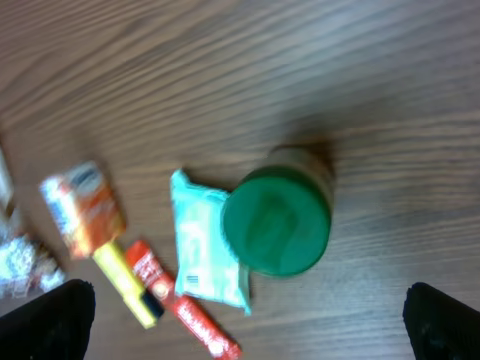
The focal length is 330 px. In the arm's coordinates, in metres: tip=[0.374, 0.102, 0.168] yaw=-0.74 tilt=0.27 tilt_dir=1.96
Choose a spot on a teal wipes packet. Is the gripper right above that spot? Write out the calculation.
Teal wipes packet: at (212, 278)
Spot straight below the gripper: (291, 190)
Offset right in the image ≈ -0.075 m
Offset up in the image ≈ -0.114 m
Image right, in the arm's axes = (cos(yaw), sin(yaw)) = (cos(-0.74), sin(-0.74)) = (0.738, -0.674)
Image up, in the arm's axes = (-sin(yaw), cos(yaw)) = (0.674, 0.738)
Move = offset right * image right + offset up * image up = -0.075 * (0.738, -0.674) + (-0.114) * (0.674, 0.738) = (-0.132, -0.034) m
New position = tip + move = (0.374, 0.102) + (-0.132, -0.034) = (0.242, 0.068) m
Length of the move = sqrt((-0.132)^2 + (-0.034)^2) = 0.136 m
Lined up (within 0.02 m)? 0.136 >= 0.02, so no
